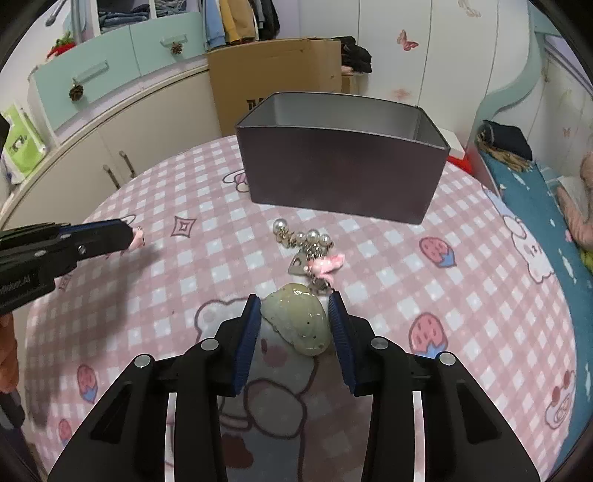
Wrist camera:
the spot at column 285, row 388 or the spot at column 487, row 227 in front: The spot at column 285, row 388.
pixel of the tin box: column 341, row 171
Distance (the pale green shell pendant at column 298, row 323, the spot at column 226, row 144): 24.0 cm.
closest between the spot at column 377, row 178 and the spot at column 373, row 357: The spot at column 373, row 357.
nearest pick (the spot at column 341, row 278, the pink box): Not in this picture.
